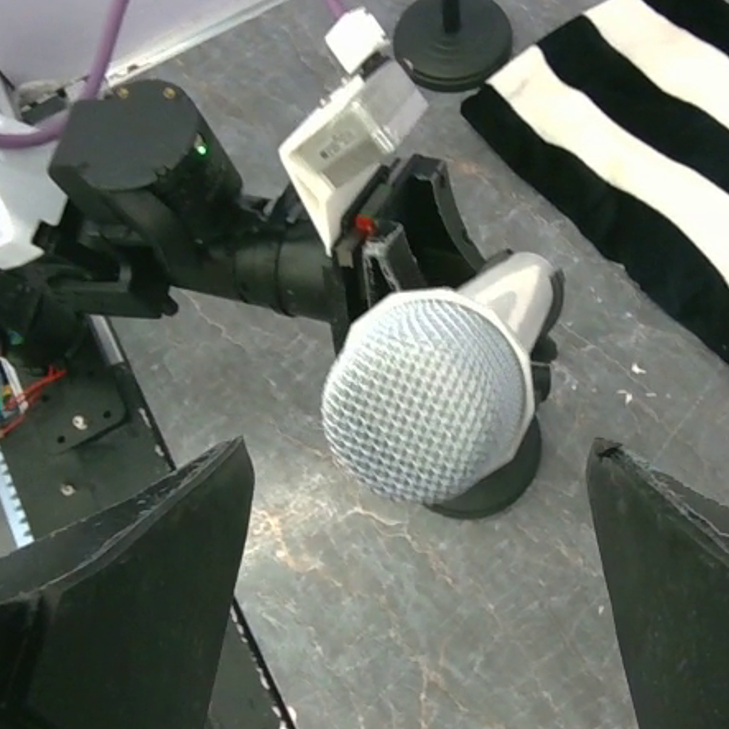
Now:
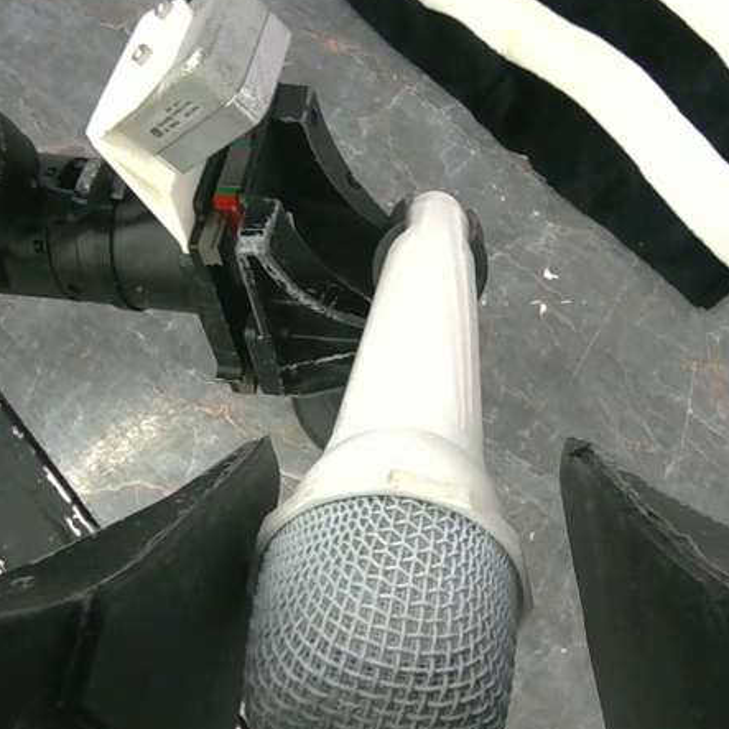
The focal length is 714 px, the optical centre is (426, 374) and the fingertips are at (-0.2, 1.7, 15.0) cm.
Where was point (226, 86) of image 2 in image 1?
[374, 122]
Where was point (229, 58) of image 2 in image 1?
[380, 106]
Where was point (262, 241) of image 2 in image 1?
[383, 247]
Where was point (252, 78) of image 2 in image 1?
[394, 122]
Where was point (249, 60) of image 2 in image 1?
[393, 110]
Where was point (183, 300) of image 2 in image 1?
[321, 308]
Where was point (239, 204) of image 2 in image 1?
[373, 224]
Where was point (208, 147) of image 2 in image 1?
[356, 169]
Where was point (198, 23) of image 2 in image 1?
[365, 87]
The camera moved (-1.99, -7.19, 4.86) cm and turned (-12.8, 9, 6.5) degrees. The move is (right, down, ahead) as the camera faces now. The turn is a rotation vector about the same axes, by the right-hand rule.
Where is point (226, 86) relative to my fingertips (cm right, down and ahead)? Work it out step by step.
Match in image 1: (374, 122)
Lens distortion: small
Without the rotation = (374, 122) rotated by (12.8, -9, -6.5) degrees = (203, -71)
Shift in y = -71 - 86 = -157 px
Pixels from centre = -71 - 374 = -445 px
Depth = (focal length · move down - pixels from centre · move ahead) / shift = (714 · (-7.19) - (-445) · 4.86) / (-157) = (-5133.66 - (-2162.7)) / (-157) = -2970.96 / (-157) = 18.9 cm
Right of the camera = (x - centre x) · depth / focal length = (226 - 426) · 18.9 / 714 = -5.3 cm
Down from the camera = (y - centre y) · depth / focal length = (86 - 374) · 18.9 / 714 = -7.6 cm
From the fingertips = (right, down, depth) - fingertips = (-5.3, -7.6, 18.9) - (-0.2, 1.7, 15.0) = (-5.1, -9.3, 3.9) cm
If I closed now, would that point be between the fingertips? no
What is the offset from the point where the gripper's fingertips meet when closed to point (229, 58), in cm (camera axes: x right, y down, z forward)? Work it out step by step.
Match in image 1: (380, 106)
Lens distortion: small
Without the rotation = (380, 106) rotated by (12.8, -9, -6.5) degrees = (207, -92)
Shift in y = -92 - 58 = -150 px
Pixels from centre = -92 - 374 = -466 px
Depth = (focal length · move down - pixels from centre · move ahead) / shift = (714 · (-7.19) - (-466) · 4.86) / (-150) = (-5133.66 - (-2264.76)) / (-150) = -2868.9 / (-150) = 19.1 cm
Right of the camera = (x - centre x) · depth / focal length = (229 - 426) · 19.1 / 714 = -5.3 cm
Down from the camera = (y - centre y) · depth / focal length = (58 - 374) · 19.1 / 714 = -8.5 cm
From the fingertips = (right, down, depth) - fingertips = (-5.3, -8.5, 19.1) - (-0.2, 1.7, 15.0) = (-5.1, -10.2, 4.1) cm
If I closed now, would that point be between the fingertips? no
